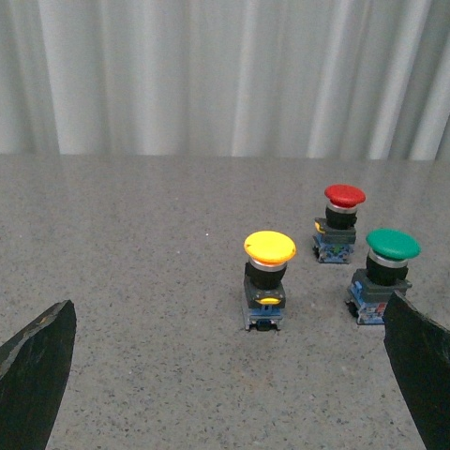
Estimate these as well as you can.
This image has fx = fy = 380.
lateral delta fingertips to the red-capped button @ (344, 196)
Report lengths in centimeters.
right by 14.0
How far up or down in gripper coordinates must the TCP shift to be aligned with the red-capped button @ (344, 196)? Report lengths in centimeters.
down by 8.0
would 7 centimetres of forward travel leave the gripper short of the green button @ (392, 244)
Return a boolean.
True
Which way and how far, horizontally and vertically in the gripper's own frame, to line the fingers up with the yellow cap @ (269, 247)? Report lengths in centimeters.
right by 5.1, then down by 8.0
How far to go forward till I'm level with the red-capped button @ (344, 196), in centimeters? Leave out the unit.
24.7
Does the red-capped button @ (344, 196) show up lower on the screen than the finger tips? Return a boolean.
False
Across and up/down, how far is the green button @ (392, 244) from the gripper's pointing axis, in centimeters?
right by 14.5, then down by 8.0
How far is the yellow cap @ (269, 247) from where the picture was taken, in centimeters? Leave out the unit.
27.7
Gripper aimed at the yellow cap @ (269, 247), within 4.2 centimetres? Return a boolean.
False
